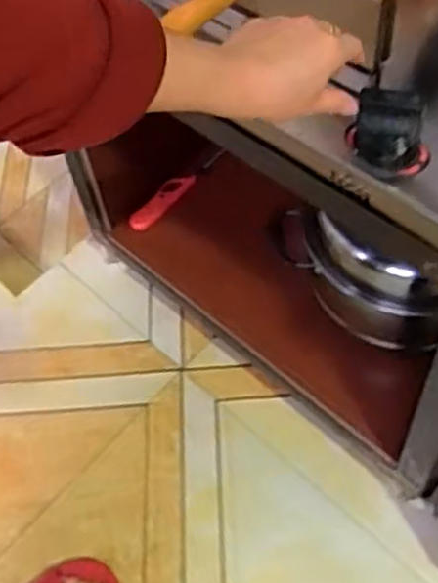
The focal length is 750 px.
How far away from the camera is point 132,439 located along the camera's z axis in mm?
1213

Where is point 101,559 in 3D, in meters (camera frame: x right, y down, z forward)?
(-0.163, 0.359, 1.125)

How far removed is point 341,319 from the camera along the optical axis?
1.093 m

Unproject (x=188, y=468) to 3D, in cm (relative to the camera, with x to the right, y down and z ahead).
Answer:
(-4.5, 24.8, 116.1)

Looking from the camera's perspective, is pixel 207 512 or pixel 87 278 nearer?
pixel 207 512

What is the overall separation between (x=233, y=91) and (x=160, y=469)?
2.665 ft

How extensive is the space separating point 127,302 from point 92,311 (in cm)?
6.4

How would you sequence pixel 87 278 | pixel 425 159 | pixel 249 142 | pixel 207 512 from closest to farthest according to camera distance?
pixel 425 159
pixel 249 142
pixel 207 512
pixel 87 278

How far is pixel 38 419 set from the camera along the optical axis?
1.247 meters

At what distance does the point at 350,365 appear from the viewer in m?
1.151

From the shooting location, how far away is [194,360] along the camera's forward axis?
4.170 feet

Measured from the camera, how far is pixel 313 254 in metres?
1.028

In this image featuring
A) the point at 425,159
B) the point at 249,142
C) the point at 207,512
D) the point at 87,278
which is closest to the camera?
the point at 425,159

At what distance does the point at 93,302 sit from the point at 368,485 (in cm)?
53.9

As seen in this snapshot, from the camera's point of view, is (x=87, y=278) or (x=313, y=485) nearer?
(x=313, y=485)

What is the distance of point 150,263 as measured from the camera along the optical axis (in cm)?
124.4

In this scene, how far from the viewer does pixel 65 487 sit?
3.891 ft

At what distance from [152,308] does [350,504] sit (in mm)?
441

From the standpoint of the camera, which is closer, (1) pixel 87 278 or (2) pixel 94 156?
(2) pixel 94 156

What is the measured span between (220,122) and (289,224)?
0.369 metres

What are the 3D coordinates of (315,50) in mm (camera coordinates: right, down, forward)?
(67, -168, 503)

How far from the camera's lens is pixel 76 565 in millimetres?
1118

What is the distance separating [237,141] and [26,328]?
73.6cm
